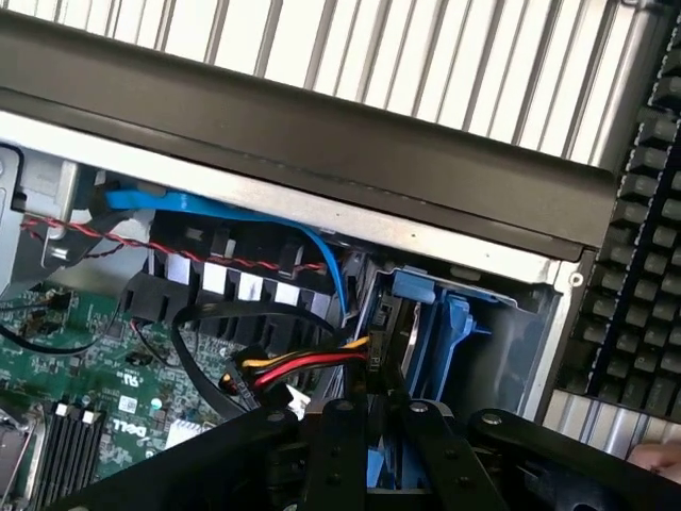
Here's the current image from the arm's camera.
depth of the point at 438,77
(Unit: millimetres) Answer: 320 millimetres.
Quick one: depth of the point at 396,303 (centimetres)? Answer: Close to 17.3 centimetres.
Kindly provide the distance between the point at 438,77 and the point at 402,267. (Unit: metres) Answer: About 0.214 metres.
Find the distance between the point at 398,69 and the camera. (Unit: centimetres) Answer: Maybe 32.0 centimetres.
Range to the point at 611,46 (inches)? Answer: That's 12.4 inches.
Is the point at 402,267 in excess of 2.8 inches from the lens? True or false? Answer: true
